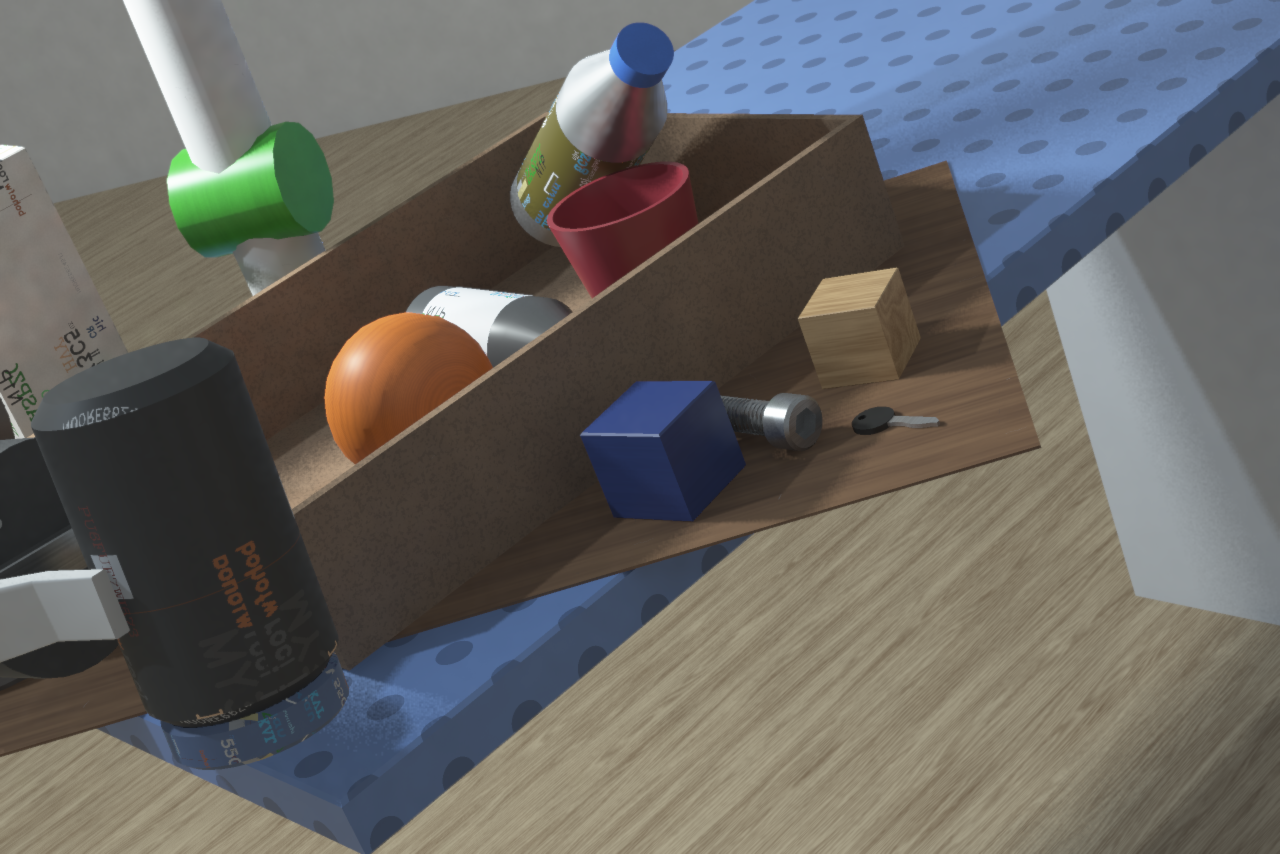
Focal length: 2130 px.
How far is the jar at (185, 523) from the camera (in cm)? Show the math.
True size ~ 13.2 cm
Edge pixels: (119, 356), (277, 753)
Apparent size = sqrt((277 - 119)**2 + (753 - 356)**2) = 427 px
Depth = focal length * true size / apparent size = 2130 * 13.2 / 427 = 65.8 cm
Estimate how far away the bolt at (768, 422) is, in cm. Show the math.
True size ~ 4.3 cm
Edge pixels: (730, 422), (822, 422)
Apparent size = 822 - 730 = 92 px
Depth = focal length * true size / apparent size = 2130 * 4.3 / 92 = 99.6 cm
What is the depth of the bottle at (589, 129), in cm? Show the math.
True size ~ 5.4 cm
Edge pixels: (551, 109), (643, 157)
Apparent size = sqrt((643 - 551)**2 + (157 - 109)**2) = 104 px
Depth = focal length * true size / apparent size = 2130 * 5.4 / 104 = 110.6 cm
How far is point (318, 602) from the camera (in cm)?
67.1
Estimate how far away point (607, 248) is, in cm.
105.8
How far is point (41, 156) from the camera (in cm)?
479.2
